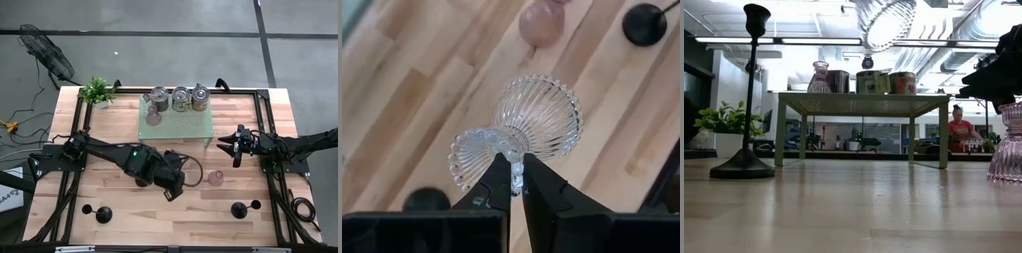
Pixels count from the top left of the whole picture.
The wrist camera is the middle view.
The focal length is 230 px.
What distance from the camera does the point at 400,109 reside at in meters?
0.327

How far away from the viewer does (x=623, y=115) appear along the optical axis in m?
0.376

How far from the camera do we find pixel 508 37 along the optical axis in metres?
0.356

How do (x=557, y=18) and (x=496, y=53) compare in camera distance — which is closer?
(x=557, y=18)

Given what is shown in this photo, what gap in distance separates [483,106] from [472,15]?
0.143 metres

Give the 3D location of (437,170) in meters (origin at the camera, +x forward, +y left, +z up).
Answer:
(0.331, 0.109, -0.065)

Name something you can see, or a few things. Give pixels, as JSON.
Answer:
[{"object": "clear glass holder", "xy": [537, 116]}]

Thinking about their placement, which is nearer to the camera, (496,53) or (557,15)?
(557,15)

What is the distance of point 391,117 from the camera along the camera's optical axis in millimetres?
324

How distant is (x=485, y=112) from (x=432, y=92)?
8.5 cm

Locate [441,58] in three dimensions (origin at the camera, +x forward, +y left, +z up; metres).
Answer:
(0.339, 0.105, 0.104)

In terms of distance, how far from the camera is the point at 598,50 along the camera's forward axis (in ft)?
1.232

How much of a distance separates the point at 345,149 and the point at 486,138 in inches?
11.47

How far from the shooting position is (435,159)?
33.1 cm

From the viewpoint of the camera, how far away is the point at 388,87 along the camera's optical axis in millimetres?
326

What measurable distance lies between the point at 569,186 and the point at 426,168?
0.972 feet

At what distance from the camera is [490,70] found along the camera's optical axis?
349 millimetres

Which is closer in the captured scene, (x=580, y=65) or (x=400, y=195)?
(x=400, y=195)
